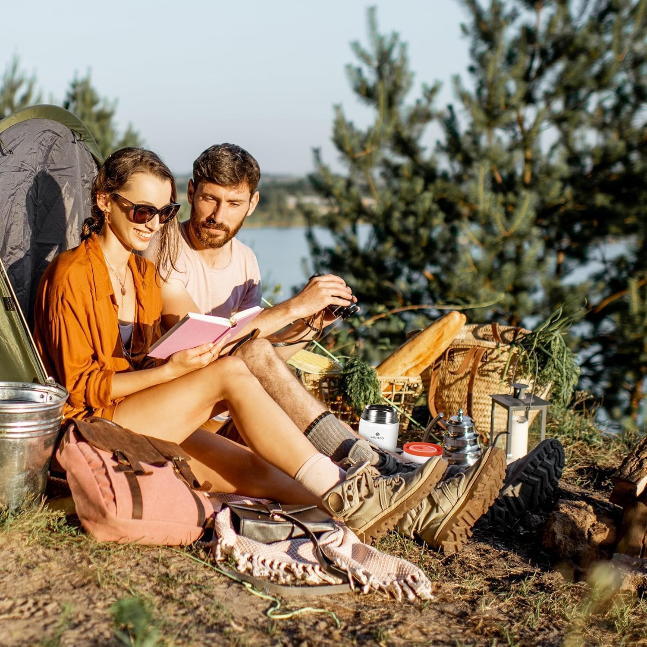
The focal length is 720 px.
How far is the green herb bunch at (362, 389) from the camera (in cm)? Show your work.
Edges: (348, 359), (380, 403)
Actual size ≈ 29.6 cm
Size in the image = sqrt((380 - 348)^2 + (403 - 359)^2) = 54 px
Distance = focal length * actual size / size in the image = 720 * 29.6 / 54 = 394.7 cm
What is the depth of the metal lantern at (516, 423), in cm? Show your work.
Edges: (515, 382), (514, 461)
Actual size ≈ 38.1 cm
Size in the image = sqrt((515 - 514)^2 + (461 - 382)^2) = 79 px
Distance = focal length * actual size / size in the image = 720 * 38.1 / 79 = 347.2 cm
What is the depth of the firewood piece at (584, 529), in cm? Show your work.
Edges: (548, 518), (611, 553)
Actual size ≈ 26.9 cm
Size in the image = sqrt((611 - 548)^2 + (553 - 518)^2) = 72 px
Distance = focal length * actual size / size in the image = 720 * 26.9 / 72 = 269.0 cm
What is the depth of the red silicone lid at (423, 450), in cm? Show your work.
Edges: (402, 448), (443, 450)
Actual size ≈ 19.2 cm
Size in the image = sqrt((443 - 402)^2 + (450 - 448)^2) = 41 px
Distance = focal length * actual size / size in the image = 720 * 19.2 / 41 = 337.2 cm
